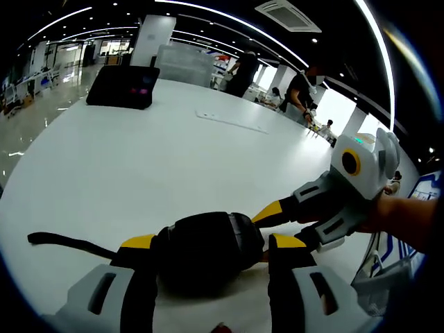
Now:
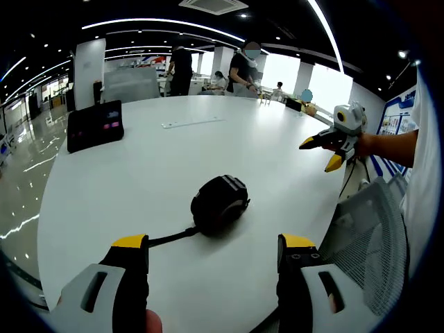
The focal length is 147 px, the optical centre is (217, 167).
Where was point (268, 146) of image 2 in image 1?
[305, 181]
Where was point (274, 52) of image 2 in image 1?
[333, 88]
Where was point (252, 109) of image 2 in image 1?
[298, 136]
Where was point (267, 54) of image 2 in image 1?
[326, 88]
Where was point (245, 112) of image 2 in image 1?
[291, 135]
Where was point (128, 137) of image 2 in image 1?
[154, 110]
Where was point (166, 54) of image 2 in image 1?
[232, 55]
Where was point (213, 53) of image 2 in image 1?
[276, 70]
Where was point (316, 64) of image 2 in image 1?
[370, 114]
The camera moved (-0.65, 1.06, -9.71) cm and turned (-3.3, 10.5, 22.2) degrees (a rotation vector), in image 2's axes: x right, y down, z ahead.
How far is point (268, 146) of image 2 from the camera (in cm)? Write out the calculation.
Same point in image 1: (305, 181)
Lens distortion: too large to triangulate
Depth ≈ 52.2 cm
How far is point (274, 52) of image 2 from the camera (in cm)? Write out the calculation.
Same point in image 1: (333, 88)
Lens distortion: too large to triangulate
Depth ≈ 435.4 cm
